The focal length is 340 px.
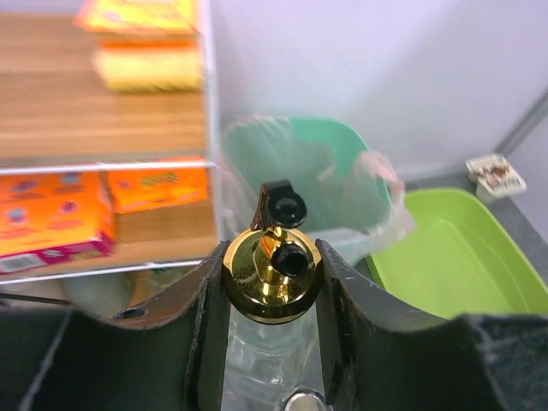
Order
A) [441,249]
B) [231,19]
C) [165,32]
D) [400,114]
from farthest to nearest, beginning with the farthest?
[441,249], [400,114], [231,19], [165,32]

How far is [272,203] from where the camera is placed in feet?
0.350

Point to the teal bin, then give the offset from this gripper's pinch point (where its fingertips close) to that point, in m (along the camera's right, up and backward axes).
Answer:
(325, 155), offset (0.076, 0.100, -0.382)

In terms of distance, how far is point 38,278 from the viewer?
34.2cm

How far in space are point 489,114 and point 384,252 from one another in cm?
38.1

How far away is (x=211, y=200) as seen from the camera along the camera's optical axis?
0.402 meters

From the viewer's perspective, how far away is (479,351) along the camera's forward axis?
32mm

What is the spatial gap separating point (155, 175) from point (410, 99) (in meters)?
0.483

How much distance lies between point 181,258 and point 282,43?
32.3cm

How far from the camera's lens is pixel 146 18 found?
9.03 inches

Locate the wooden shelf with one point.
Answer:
(86,86)

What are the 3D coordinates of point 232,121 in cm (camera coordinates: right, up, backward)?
(-7.7, 14.0, -55.3)

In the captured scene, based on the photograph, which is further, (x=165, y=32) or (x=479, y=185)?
(x=479, y=185)

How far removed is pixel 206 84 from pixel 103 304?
37.5 cm

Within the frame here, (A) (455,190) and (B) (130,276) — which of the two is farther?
(A) (455,190)

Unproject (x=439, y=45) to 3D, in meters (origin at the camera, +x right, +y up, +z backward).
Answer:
(0.261, 0.262, -0.542)

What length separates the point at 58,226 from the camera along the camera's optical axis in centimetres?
31.9

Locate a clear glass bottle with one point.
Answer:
(266, 360)

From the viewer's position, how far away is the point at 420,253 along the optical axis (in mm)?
678

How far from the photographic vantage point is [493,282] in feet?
2.134
